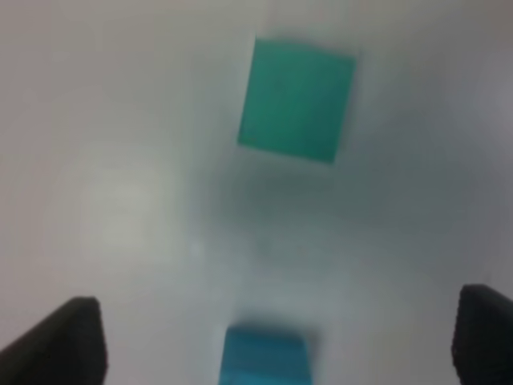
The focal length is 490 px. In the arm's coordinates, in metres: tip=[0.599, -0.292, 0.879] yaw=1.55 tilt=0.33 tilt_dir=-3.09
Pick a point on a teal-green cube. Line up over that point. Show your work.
Teal-green cube: pixel (300, 83)
Going straight down, the gripper lands at: (260, 235)
Error right in the picture ≈ 0.016 m
Error up in the picture ≈ 0.070 m
Picture right, in the arm's axes = (cos(yaw), sin(yaw)) = (cos(1.55), sin(1.55)) = (0.021, 1.000)
Picture up, in the arm's axes = (-sin(yaw), cos(yaw)) = (-1.000, 0.021)
Move = error right · picture right + error up · picture up = 0.016 · (0.021, 1.000) + 0.070 · (-1.000, 0.021) = (-0.070, 0.017) m
Goal = tip + move = (0.599, -0.292) + (-0.070, 0.017) = (0.529, -0.275) m
Distance to move = √((-0.070)² + 0.017²) = 0.072 m
Lined up to begin with (within 0.02 m)? 0.072 ≥ 0.02, so no
